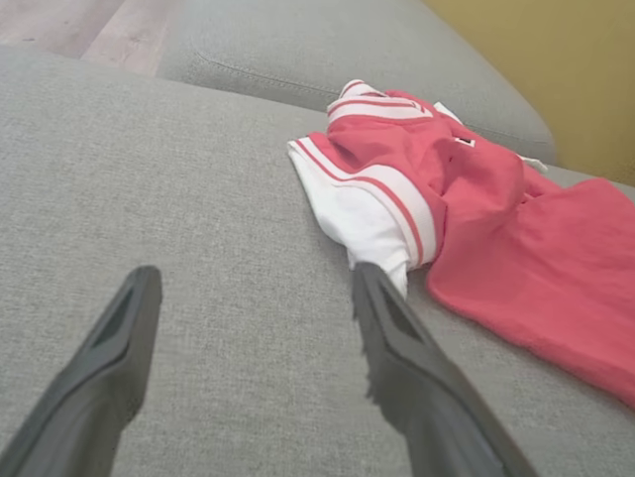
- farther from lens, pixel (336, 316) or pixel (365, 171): Pixel (365, 171).
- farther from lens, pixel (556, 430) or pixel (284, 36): Pixel (284, 36).
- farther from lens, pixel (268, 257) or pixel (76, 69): Pixel (76, 69).
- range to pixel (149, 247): 9.0 inches.
